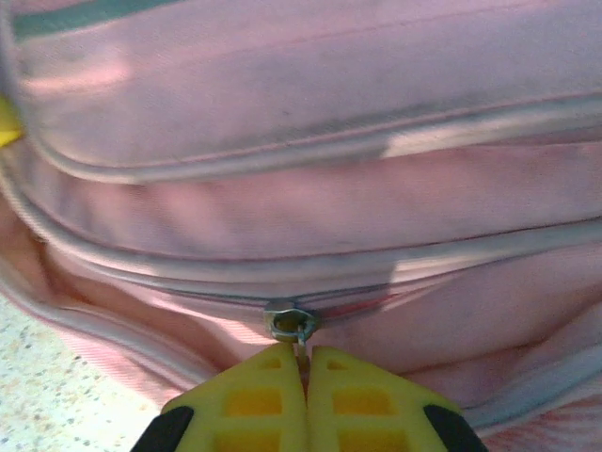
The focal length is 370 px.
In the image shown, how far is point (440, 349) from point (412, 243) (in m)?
0.036

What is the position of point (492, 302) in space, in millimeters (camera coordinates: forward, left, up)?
(105, -55, -21)

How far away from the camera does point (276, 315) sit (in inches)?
4.01

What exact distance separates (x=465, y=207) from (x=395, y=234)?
0.021 m

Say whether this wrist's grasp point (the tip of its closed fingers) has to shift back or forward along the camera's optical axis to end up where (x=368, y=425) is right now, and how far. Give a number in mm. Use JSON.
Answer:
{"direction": "back", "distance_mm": 35}

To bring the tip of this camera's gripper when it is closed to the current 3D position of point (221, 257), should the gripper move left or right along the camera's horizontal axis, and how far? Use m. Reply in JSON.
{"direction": "left", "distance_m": 0.025}

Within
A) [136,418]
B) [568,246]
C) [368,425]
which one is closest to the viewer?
[368,425]

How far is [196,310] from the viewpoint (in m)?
0.108

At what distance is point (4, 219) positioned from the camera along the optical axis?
0.403ft

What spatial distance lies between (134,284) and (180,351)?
0.026 m

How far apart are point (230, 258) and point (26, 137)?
81 millimetres

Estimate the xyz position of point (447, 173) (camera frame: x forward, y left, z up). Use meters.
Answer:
(0.104, -0.041, 0.016)

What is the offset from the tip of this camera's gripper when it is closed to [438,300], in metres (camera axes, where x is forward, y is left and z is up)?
(0.012, -0.038, 0.014)

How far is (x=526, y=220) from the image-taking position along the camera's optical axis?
100mm

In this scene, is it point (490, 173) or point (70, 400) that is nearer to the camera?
point (490, 173)

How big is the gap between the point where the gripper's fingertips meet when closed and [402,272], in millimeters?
35

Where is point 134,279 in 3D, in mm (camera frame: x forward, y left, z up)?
(110, 50, -15)

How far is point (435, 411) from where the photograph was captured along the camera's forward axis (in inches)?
2.40

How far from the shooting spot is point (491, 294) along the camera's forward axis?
10.4 cm

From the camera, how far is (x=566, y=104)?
9.6 centimetres

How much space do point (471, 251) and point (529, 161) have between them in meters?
0.030

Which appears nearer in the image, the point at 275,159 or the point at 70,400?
the point at 275,159

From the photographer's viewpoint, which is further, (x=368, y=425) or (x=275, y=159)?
(x=275, y=159)

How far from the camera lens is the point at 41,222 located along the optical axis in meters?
0.115

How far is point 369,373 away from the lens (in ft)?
0.246

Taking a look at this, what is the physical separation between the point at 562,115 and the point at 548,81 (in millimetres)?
10

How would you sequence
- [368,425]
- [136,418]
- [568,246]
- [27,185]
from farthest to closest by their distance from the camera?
[136,418] → [27,185] → [568,246] → [368,425]
